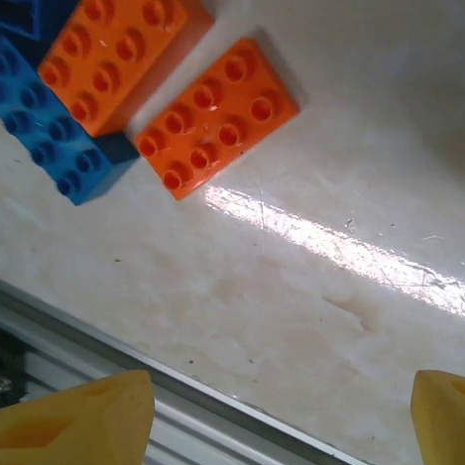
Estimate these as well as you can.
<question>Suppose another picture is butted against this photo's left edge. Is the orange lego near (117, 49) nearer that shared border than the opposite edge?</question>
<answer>Yes.</answer>
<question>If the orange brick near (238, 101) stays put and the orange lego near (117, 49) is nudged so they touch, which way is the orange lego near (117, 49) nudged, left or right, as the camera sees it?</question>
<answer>Right.</answer>
